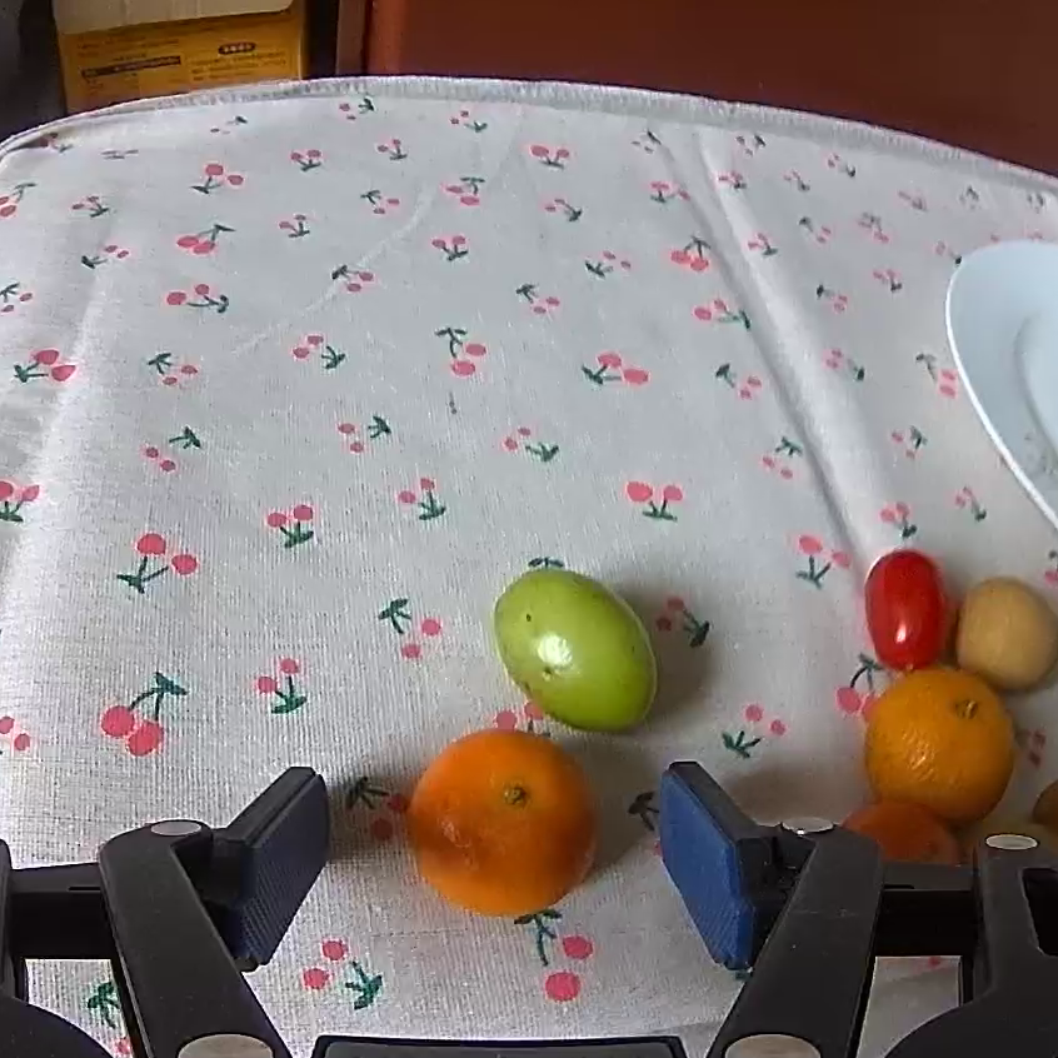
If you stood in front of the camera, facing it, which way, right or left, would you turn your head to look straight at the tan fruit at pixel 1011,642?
left
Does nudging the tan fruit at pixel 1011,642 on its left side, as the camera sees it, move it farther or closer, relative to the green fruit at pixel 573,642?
farther
